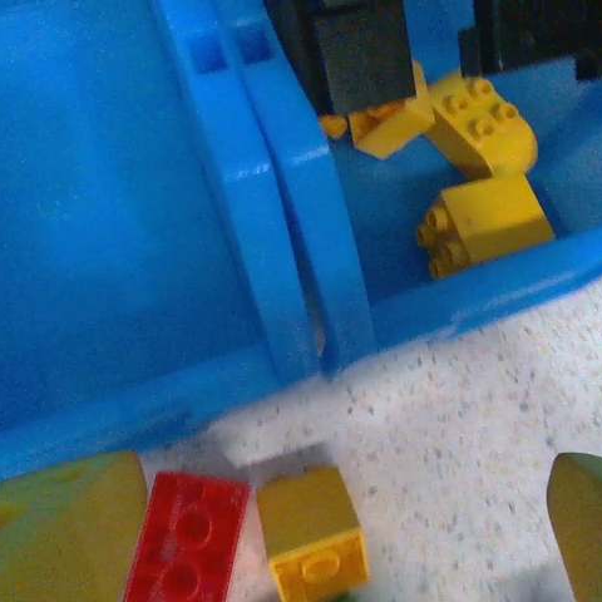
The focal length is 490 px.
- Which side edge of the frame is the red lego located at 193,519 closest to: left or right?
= left
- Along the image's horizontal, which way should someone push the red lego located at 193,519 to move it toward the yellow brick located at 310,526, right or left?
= right
